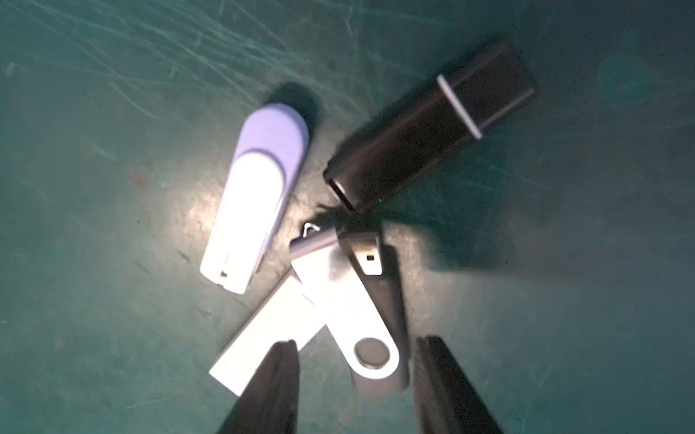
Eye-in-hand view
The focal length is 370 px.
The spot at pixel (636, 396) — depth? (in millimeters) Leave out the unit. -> 127
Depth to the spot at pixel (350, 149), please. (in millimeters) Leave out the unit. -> 104
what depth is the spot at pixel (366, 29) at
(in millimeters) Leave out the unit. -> 94
